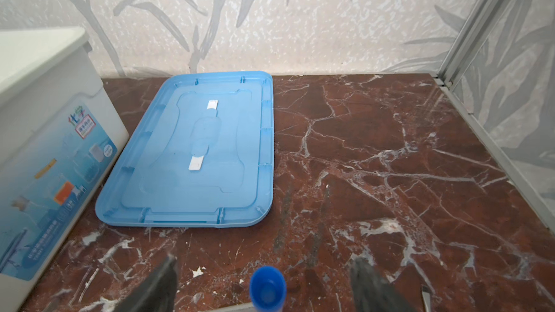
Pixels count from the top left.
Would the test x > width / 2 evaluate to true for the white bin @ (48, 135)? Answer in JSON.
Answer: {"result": "no"}
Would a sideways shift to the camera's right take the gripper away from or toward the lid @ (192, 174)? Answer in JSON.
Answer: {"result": "away from"}
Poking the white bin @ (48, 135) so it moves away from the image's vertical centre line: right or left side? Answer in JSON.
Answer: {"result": "right"}
